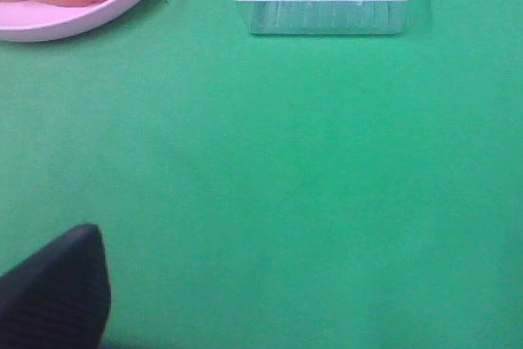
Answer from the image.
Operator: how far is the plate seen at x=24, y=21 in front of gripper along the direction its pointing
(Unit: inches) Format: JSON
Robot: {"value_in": 14}
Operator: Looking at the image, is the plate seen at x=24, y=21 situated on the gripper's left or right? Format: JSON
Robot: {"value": "left"}
